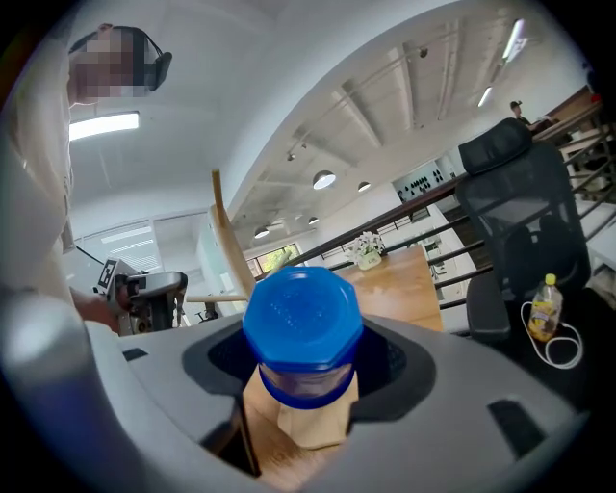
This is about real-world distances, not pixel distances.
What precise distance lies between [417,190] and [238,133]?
27.046 ft

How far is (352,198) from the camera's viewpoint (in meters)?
7.031

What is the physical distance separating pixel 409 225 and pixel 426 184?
108.70 inches

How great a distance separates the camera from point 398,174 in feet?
18.445

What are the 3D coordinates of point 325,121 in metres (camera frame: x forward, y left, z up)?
(3.131, -0.455, 3.179)

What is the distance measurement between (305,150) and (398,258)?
427.2 cm

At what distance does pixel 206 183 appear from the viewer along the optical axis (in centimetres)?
225.2

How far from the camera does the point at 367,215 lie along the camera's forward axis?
6.766 metres

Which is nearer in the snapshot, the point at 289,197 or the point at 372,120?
the point at 372,120

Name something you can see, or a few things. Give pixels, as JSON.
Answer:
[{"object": "blue cup", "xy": [300, 331]}]

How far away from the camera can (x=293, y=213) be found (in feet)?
22.754

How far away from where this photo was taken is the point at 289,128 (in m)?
1.212

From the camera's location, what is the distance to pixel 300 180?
530.3 centimetres

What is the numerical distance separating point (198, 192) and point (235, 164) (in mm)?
1010

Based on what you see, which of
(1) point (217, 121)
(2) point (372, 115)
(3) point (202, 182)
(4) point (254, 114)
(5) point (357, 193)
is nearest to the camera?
(4) point (254, 114)

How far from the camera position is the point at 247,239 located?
17.771 ft

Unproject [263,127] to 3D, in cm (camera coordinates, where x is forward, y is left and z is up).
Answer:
(127.2, 48.6, 123.6)
